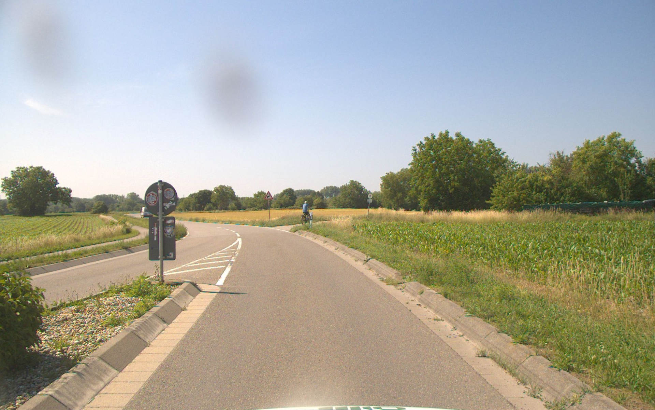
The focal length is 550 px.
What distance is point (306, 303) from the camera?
854cm

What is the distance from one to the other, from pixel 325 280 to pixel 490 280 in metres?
3.37

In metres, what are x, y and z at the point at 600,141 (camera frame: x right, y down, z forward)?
(32.88, -7.07, 67.77)

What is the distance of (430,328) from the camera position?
6.87m

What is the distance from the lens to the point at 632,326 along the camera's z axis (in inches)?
223

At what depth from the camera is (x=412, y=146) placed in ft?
245

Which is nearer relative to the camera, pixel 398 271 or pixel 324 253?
pixel 398 271

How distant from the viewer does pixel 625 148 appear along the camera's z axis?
218 ft

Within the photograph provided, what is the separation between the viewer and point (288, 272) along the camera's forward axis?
492 inches

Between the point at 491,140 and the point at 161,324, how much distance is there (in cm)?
6880

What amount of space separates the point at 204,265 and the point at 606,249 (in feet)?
40.0

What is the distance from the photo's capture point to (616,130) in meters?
67.7

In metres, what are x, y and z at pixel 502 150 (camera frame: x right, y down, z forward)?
(22.67, -6.53, 73.53)

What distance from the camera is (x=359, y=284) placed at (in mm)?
10558

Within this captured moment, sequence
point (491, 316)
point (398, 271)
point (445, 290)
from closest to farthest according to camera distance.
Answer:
point (491, 316) → point (445, 290) → point (398, 271)

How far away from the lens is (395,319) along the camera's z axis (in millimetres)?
7410

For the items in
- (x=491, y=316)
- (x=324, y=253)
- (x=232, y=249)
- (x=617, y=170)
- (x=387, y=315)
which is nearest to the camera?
(x=491, y=316)

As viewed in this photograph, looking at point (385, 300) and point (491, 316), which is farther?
point (385, 300)

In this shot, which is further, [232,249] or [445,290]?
[232,249]

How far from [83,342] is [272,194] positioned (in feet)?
142

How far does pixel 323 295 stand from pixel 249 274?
125 inches

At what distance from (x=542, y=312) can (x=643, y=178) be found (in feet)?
222

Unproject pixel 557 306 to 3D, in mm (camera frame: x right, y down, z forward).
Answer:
(3167, 1407, 7768)
